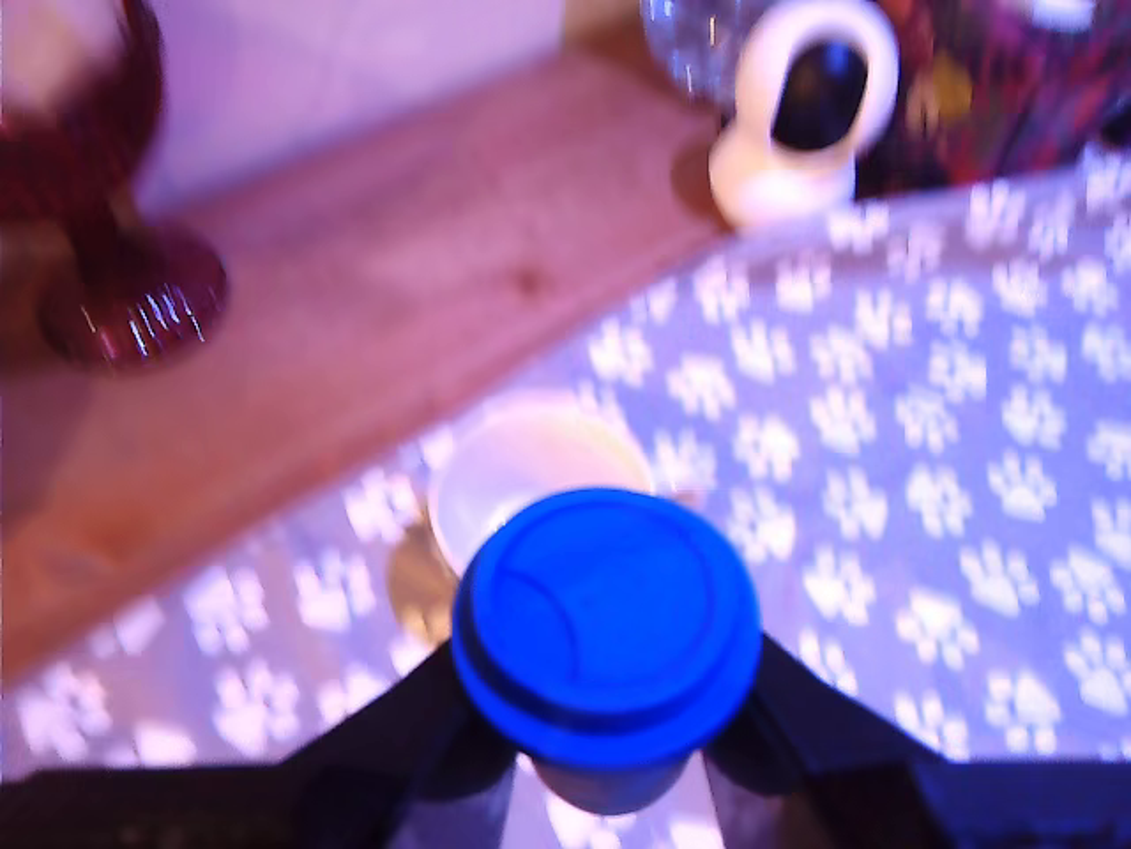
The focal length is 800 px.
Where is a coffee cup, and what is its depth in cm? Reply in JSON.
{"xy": [607, 623], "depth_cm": 8.5}
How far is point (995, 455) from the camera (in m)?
0.396
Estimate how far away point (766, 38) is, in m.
0.396
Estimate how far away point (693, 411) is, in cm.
39.9
